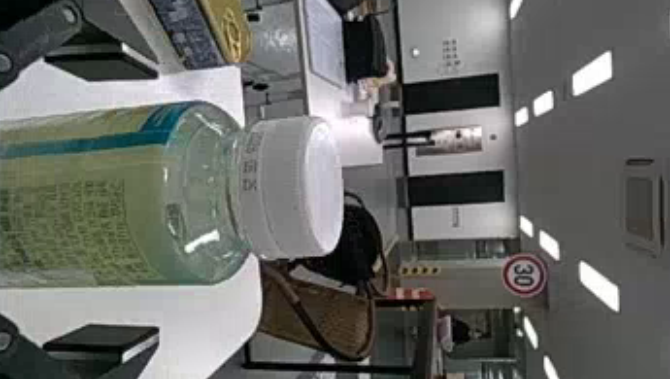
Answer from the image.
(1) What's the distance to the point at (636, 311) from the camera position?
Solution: Estimated at 143.4 inches.
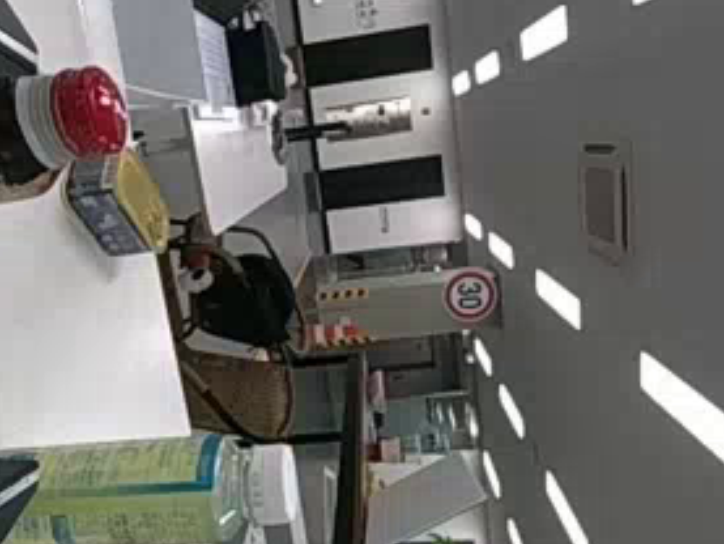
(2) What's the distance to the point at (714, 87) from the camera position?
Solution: Estimated at 111.5 inches.
